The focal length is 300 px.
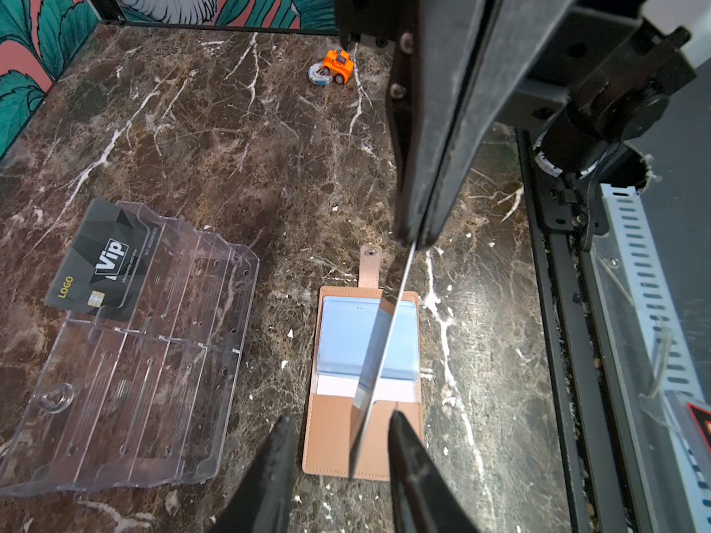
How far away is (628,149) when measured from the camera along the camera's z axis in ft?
1.31

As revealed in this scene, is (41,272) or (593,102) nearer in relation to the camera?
(593,102)

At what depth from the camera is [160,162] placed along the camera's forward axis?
1.282 ft

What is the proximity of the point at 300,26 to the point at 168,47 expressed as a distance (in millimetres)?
241

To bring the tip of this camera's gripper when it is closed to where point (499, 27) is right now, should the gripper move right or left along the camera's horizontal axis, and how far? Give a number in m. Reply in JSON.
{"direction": "right", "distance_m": 0.043}

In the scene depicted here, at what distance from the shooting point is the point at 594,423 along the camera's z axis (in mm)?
284

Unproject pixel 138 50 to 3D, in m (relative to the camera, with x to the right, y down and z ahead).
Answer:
(-0.369, -0.344, 0.480)

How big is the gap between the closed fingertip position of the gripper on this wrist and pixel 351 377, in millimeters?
198

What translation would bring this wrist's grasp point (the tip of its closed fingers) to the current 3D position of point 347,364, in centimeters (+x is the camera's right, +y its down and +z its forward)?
(-0.4, 3.9, 19.2)

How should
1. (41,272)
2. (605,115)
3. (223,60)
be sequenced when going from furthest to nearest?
1. (223,60)
2. (41,272)
3. (605,115)

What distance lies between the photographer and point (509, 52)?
3.15 inches

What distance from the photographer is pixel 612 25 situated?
99 millimetres

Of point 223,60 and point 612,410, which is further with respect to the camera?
point 223,60

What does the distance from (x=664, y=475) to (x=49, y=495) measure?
52.5cm

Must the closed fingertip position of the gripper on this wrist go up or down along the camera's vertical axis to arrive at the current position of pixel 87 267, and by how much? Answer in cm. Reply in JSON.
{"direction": "up", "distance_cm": 4.7}

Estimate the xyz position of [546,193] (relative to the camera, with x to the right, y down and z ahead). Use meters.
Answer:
(0.225, -0.081, 0.364)

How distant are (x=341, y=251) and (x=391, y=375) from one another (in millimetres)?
137

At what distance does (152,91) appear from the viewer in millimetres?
442

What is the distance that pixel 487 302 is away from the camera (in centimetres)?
32.5

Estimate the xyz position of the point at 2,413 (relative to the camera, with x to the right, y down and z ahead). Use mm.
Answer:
(-343, 134, 275)

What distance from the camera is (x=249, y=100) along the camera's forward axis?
435 mm

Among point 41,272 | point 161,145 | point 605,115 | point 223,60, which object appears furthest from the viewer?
point 223,60

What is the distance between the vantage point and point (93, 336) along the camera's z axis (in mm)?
222

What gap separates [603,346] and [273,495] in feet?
1.17

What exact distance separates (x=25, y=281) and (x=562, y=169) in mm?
640

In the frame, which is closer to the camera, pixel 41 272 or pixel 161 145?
pixel 41 272

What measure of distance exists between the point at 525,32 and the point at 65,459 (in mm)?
327
